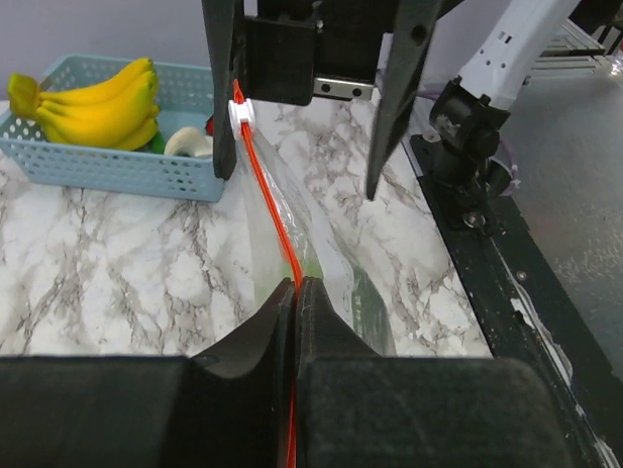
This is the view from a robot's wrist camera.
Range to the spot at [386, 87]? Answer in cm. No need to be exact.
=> 19
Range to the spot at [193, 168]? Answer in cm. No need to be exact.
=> 49
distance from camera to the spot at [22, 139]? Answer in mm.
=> 487
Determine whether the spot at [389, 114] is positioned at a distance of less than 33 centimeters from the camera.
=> Yes
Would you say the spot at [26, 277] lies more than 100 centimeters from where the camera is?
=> No
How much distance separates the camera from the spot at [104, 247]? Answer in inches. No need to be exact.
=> 19
